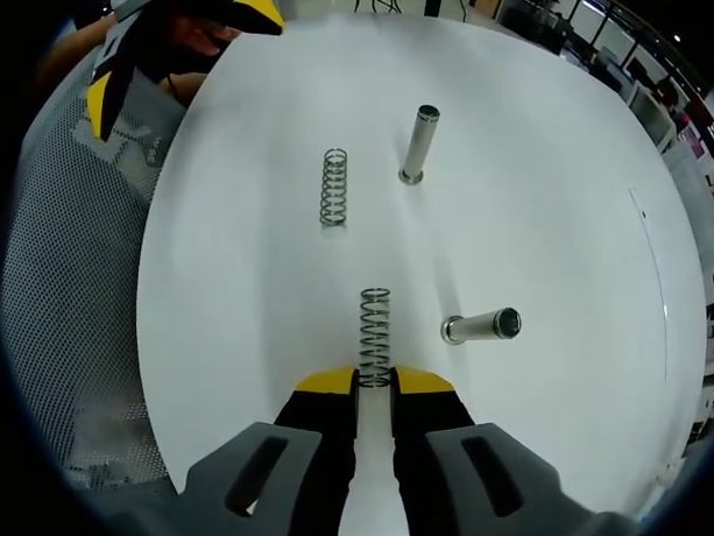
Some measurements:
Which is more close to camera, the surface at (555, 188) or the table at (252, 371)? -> The table at (252, 371) is nearer the lens.
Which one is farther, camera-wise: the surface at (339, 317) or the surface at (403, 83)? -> The more distant is the surface at (403, 83).
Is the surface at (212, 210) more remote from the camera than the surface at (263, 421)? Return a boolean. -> True
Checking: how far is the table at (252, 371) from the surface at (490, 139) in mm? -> It comes to 251mm.
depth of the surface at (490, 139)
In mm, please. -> Maybe 172mm.
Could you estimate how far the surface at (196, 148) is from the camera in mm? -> Depth: 173mm.
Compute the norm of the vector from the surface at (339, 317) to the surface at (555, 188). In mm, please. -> I'd say 211mm.
